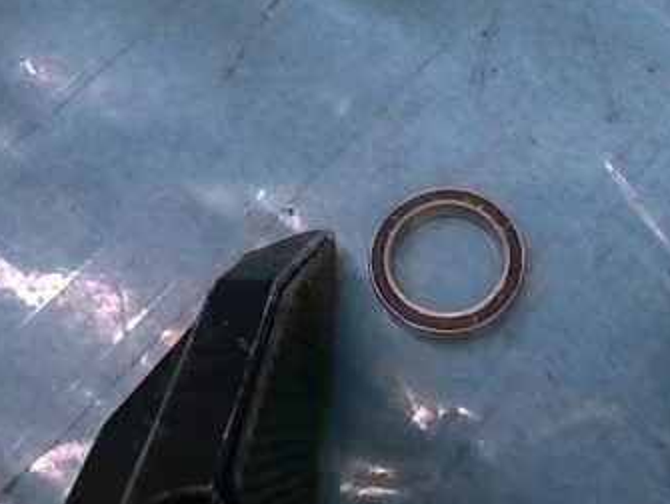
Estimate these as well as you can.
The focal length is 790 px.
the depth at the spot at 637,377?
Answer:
9.5 centimetres
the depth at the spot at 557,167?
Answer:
10.6 centimetres
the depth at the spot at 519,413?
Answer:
9.5 centimetres
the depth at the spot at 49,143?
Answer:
11.5 centimetres
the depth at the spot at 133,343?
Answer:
10.3 centimetres
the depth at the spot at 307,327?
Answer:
8.9 centimetres
